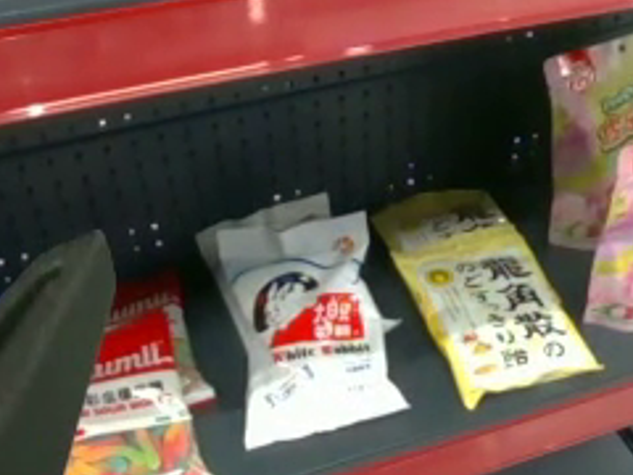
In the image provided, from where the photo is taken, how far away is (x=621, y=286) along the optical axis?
0.793 m

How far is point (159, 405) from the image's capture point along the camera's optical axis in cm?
73.2

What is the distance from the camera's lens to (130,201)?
2.793 feet

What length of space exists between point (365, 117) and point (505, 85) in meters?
0.158

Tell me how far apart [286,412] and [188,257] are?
0.775 ft

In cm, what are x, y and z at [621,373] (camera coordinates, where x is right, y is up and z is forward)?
(28.8, -12.9, 79.1)

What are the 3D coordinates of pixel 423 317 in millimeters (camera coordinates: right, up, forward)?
(104, -79, 830)

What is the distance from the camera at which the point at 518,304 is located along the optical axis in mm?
827

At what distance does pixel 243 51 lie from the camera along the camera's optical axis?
42.3cm

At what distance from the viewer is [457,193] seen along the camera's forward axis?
946mm

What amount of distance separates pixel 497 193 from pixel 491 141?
63mm

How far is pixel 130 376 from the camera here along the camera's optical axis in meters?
0.748

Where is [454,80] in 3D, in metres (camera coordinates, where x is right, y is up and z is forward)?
(0.143, 0.159, 0.888)

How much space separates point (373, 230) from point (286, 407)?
9.78 inches

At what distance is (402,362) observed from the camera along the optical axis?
791 mm

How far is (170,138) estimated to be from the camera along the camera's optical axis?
2.708 feet

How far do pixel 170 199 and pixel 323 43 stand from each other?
458mm

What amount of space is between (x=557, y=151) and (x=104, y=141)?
432 mm
